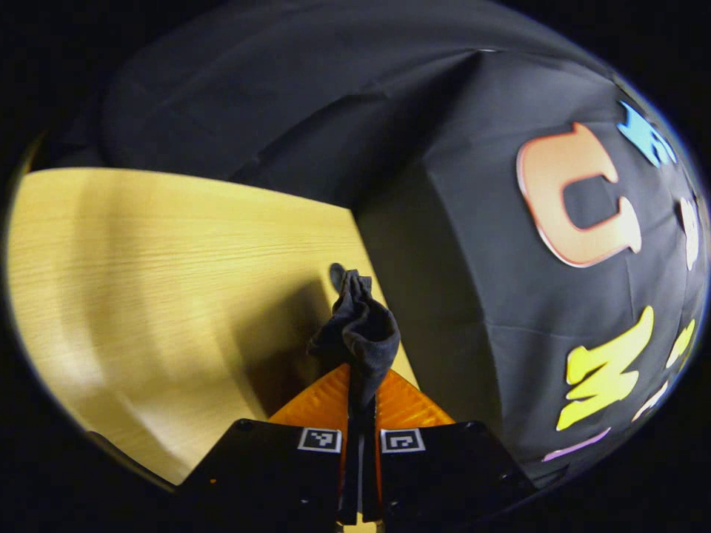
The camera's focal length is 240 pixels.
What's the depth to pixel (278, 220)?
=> Around 11.4 inches.
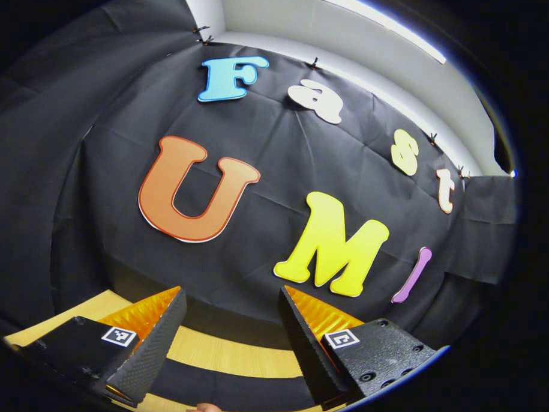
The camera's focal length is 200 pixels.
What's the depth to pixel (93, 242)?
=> Around 14.6 inches.
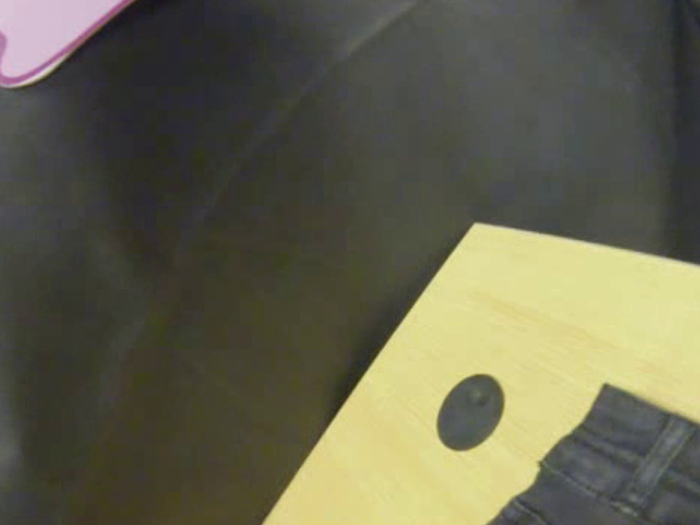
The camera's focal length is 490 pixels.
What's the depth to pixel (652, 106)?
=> Around 15.6 inches.
